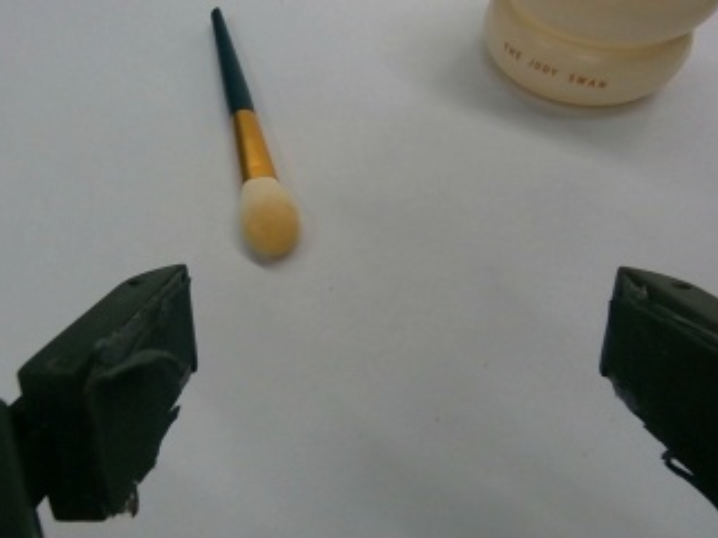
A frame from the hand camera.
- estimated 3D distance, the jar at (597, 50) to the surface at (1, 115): 0.30 m
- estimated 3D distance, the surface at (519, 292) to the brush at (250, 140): 0.14 m
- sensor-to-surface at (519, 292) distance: 0.19 m
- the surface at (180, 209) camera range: 0.21 m
